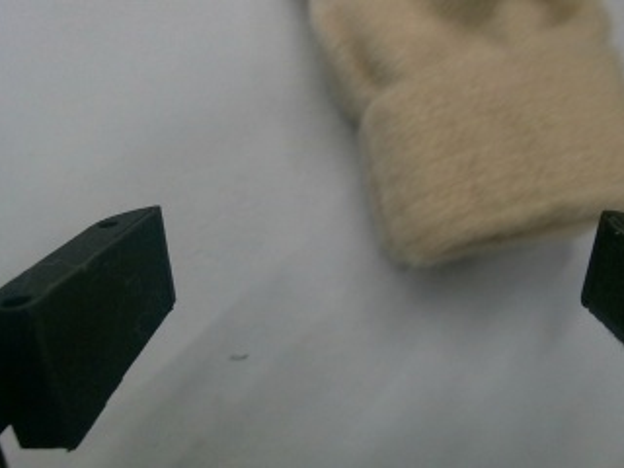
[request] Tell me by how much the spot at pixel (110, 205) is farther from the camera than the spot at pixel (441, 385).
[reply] about 23 millimetres
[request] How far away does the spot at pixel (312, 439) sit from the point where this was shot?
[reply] about 117 millimetres
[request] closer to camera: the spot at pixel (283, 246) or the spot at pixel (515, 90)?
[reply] the spot at pixel (515, 90)
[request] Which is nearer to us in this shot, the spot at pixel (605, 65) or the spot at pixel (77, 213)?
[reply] the spot at pixel (605, 65)
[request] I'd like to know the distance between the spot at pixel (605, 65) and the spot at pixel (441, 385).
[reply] about 107 millimetres
